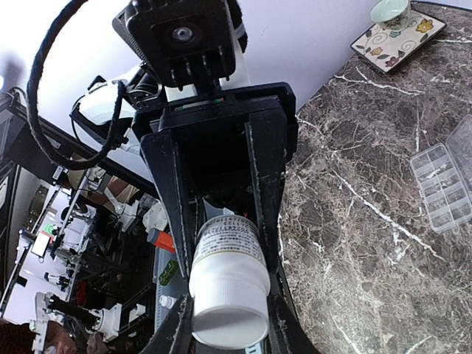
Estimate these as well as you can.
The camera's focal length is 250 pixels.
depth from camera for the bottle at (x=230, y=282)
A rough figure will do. 8cm
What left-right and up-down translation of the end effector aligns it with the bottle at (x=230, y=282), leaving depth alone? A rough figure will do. right 0cm, then up 2cm
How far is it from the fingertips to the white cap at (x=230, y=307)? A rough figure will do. 2cm
